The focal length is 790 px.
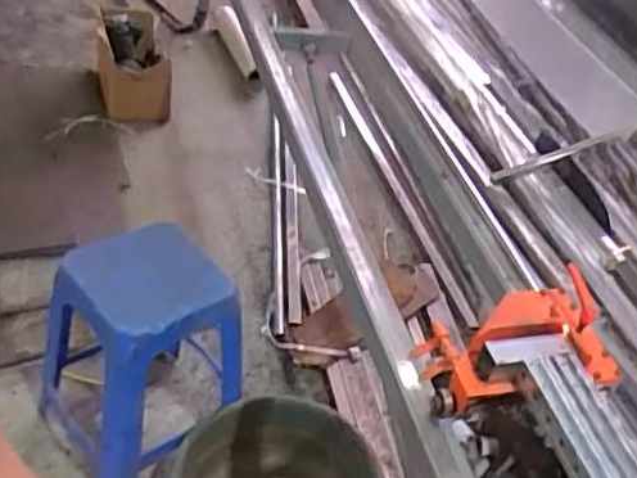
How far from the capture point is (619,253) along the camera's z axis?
2277 millimetres

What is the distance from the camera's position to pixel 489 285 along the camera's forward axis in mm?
2137

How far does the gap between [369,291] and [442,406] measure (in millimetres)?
258

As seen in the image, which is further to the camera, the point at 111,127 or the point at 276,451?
the point at 111,127

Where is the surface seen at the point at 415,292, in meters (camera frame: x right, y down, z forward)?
(0.267, 0.147, 2.170)

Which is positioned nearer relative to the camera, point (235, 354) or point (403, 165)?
point (235, 354)

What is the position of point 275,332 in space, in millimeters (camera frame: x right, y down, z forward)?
(-111, 241, 2059)

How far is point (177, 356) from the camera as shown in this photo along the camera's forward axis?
192.2cm

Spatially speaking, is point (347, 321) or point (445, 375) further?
point (347, 321)

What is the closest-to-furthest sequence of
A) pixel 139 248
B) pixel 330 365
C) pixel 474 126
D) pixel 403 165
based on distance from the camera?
pixel 139 248, pixel 330 365, pixel 403 165, pixel 474 126

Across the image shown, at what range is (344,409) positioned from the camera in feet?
6.086

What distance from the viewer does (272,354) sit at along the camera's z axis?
1.995 meters

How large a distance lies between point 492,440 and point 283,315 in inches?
43.01

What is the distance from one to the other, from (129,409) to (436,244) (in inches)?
45.32

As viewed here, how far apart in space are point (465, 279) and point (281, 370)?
0.607 meters

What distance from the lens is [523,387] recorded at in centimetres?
102.6

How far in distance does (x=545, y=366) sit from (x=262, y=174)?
1702 millimetres

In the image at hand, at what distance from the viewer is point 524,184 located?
96.99 inches

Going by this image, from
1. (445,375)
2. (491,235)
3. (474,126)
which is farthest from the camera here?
(474,126)

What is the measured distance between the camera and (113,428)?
156.4 cm

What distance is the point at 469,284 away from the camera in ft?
7.177

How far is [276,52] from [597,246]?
3.570 ft

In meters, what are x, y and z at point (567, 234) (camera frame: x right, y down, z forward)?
(0.735, -0.013, 2.307)
